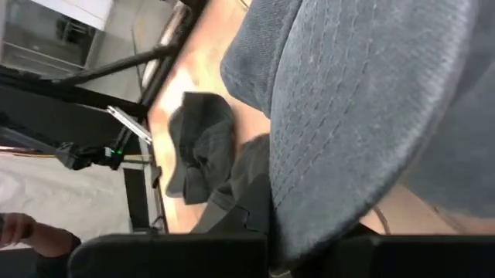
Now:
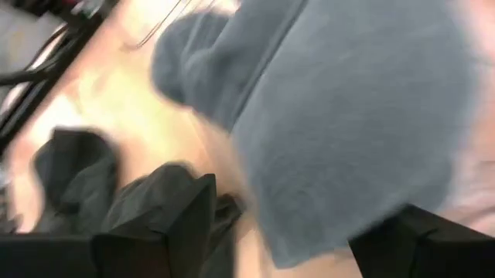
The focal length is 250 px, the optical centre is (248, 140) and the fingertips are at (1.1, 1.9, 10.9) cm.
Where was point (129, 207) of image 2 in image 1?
[256, 162]
